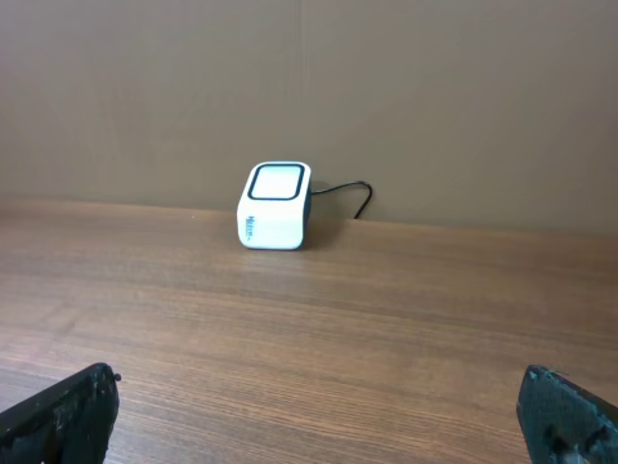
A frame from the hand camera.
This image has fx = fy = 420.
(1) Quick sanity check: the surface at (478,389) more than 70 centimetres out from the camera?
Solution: no
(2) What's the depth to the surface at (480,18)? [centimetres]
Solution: 50.5 centimetres
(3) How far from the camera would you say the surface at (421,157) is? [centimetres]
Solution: 59.7 centimetres
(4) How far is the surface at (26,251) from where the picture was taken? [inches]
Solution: 23.6 inches
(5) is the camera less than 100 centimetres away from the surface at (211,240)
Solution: yes
